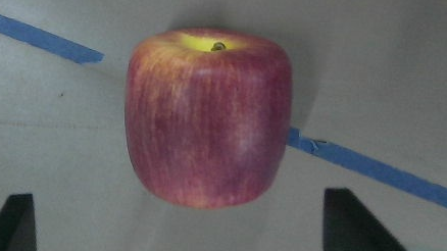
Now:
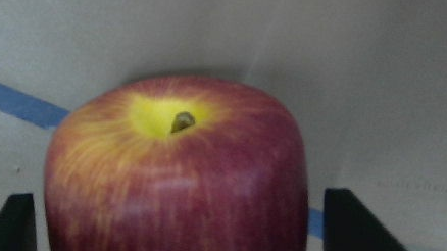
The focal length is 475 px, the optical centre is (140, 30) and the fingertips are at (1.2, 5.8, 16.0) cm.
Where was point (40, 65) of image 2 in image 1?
[77, 20]
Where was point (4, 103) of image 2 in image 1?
[52, 47]
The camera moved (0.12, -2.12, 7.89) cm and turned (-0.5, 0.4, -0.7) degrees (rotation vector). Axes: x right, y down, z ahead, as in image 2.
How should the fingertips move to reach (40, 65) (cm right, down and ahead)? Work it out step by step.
Same point in image 1: (77, 20)
Lens distortion: small
With the camera's turn undone = (77, 20) rotated by (0.5, -0.4, 0.7) degrees = (74, 15)
Shift in y = 15 − 65 = -50 px
Pixels from centre = 15 − 30 = -15 px
Depth = (focal length × move down − pixels from centre × move ahead) / shift = (475 × (-2.12) − (-15) × 7.89) / (-50) = (-1007 − (-118.35)) / (-50) = -888.65 / (-50) = 17.8 cm
Right of the camera = (x − centre x) × depth / focal length = (40 − 140) × 17.8 / 475 = -3.7 cm
Down from the camera = (y − centre y) × depth / focal length = (65 − 30) × 17.8 / 475 = 1.3 cm
From the fingertips = (right, down, depth) − fingertips = (-3.7, 1.3, 17.8) − (1.2, 5.8, 16.0) = (-4.9, -4.5, 1.8) cm
Between the fingers? no
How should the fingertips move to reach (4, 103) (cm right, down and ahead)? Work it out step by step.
Same point in image 1: (52, 47)
Lens distortion: small
With the camera's turn undone = (52, 47) rotated by (0.5, -0.4, 0.7) degrees = (48, 42)
Shift in y = 42 − 103 = -61 px
Pixels from centre = 42 − 30 = 12 px
Depth = (focal length × move down − pixels from centre × move ahead) / shift = (475 × (-2.12) − 12 × 7.89) / (-61) = (-1007 − 94.68) / (-61) = -1101.68 / (-61) = 18.1 cm
Right of the camera = (x − centre x) × depth / focal length = (4 − 140) × 18.1 / 475 = -5.2 cm
Down from the camera = (y − centre y) × depth / focal length = (103 − 30) × 18.1 / 475 = 2.8 cm
From the fingertips = (right, down, depth) − fingertips = (-5.2, 2.8, 18.1) − (1.2, 5.8, 16.0) = (-6.4, -3.0, 2.1) cm
Between the fingers? no
